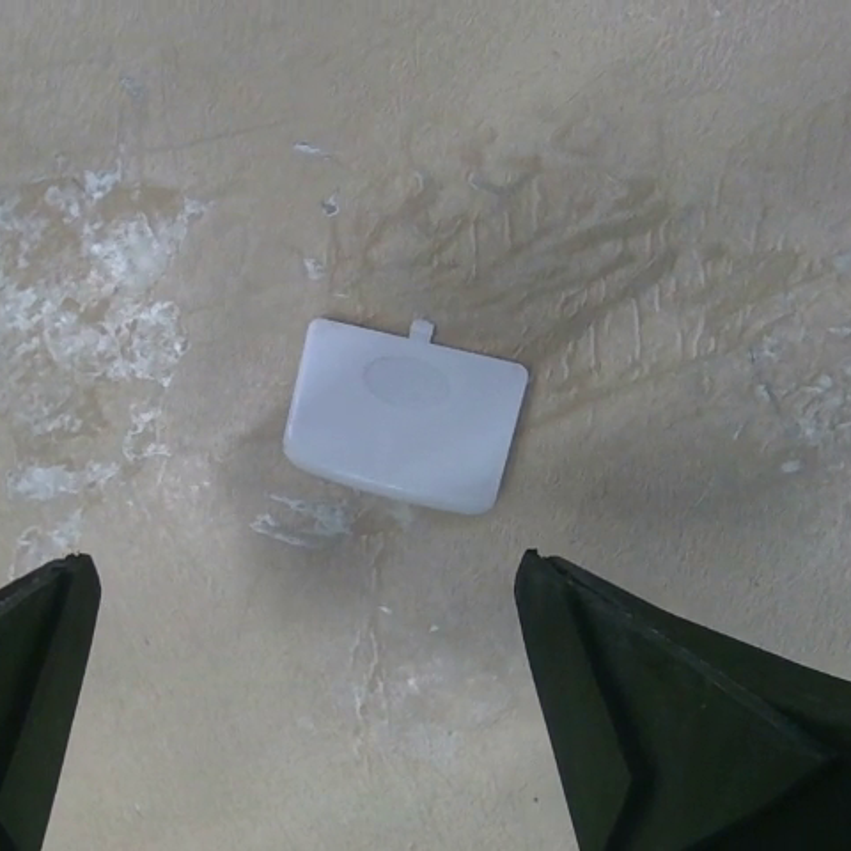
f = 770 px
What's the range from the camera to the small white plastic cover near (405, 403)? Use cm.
16.8 centimetres
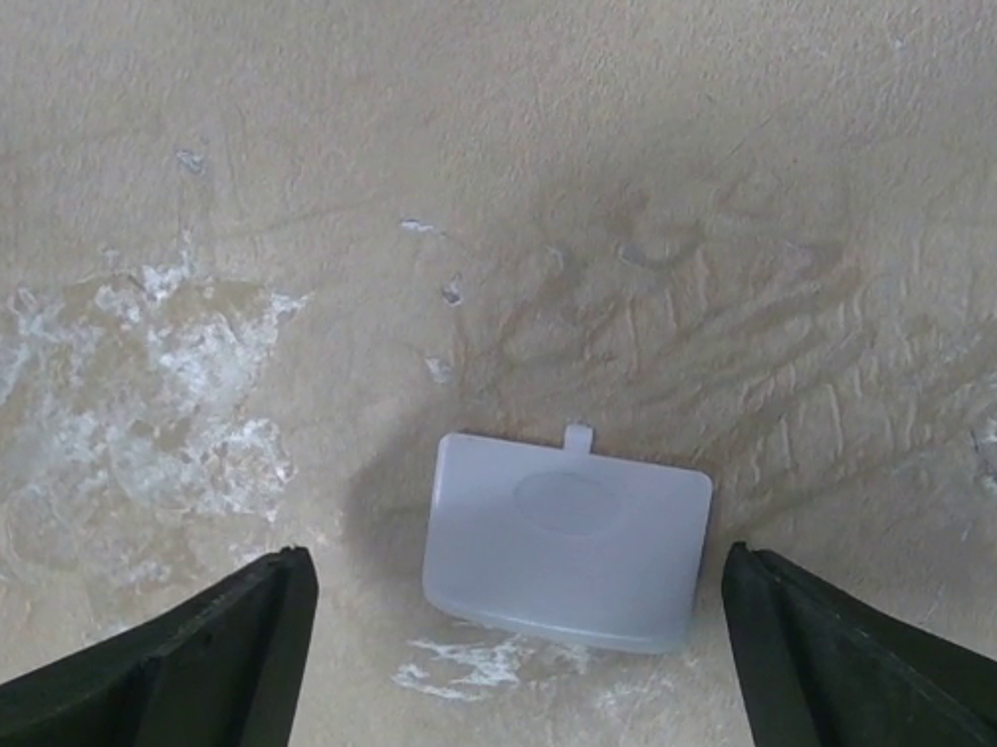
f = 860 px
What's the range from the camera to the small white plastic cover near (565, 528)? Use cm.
15.1 centimetres
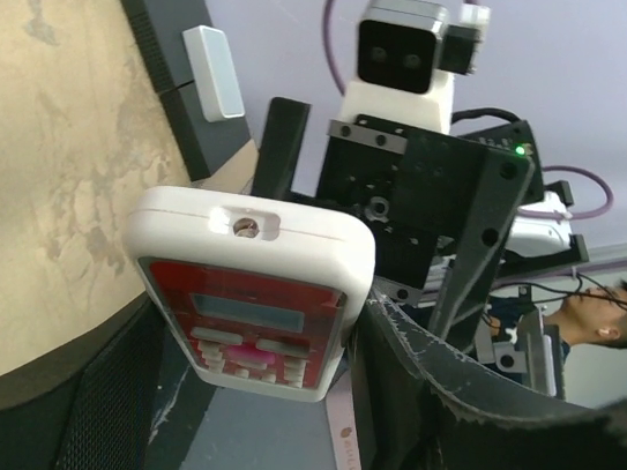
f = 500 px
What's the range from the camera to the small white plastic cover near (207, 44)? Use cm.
54.6 centimetres
